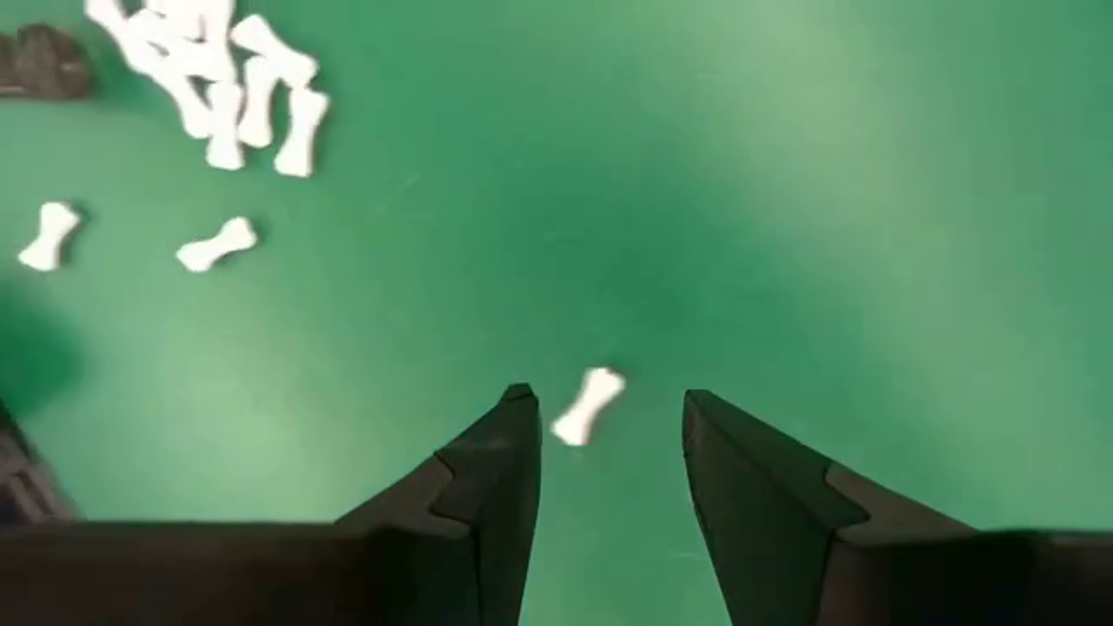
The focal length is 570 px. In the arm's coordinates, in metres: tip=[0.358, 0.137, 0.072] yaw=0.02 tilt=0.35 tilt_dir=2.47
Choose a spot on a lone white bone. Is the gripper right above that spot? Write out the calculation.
Lone white bone: pixel (590, 406)
Spot straight below the gripper: (655, 344)
Gap right in the picture ≈ -0.019 m
Gap up in the picture ≈ -0.021 m
Picture right, in the arm's axes = (cos(yaw), sin(yaw)) = (cos(0.02), sin(0.02)) = (1.000, 0.020)
Picture up, in the arm's axes = (-sin(yaw), cos(yaw)) = (-0.020, 1.000)
Move = gap right × picture right + gap up × picture up = -0.019 × (1.000, 0.020) + (-0.021) × (-0.020, 1.000) = (-0.019, -0.021) m
Target = tip + move = (0.358, 0.137) + (-0.019, -0.021) = (0.339, 0.116) m
Distance to move = √((-0.019)² + (-0.021)²) = 0.028 m
Lined up (within 0.02 m)? 0.028 ≥ 0.02, so no
